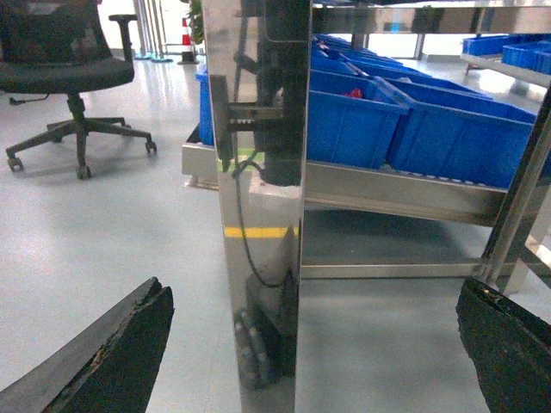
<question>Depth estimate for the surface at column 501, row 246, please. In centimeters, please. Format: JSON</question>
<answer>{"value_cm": 83.9}</answer>
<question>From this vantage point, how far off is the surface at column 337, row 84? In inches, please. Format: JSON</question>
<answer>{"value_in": 41.8}</answer>
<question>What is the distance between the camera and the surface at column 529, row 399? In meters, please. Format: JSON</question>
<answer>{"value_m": 0.074}</answer>
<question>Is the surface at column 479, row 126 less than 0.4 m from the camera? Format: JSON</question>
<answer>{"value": false}</answer>
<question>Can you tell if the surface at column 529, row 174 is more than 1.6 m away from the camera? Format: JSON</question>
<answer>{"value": false}</answer>
